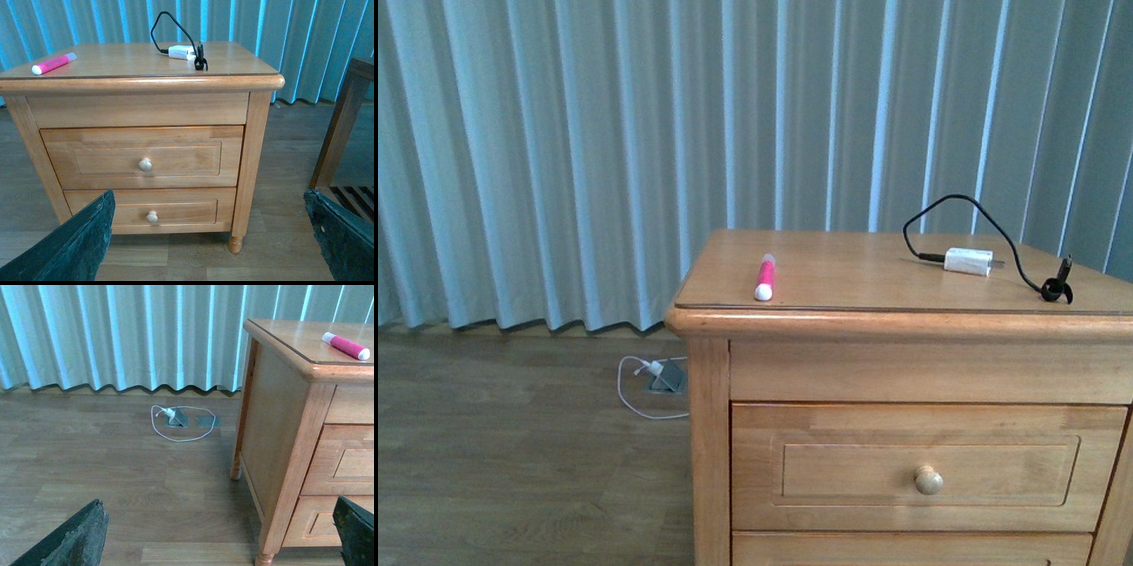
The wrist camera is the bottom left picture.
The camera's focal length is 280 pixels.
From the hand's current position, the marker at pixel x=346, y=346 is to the right.
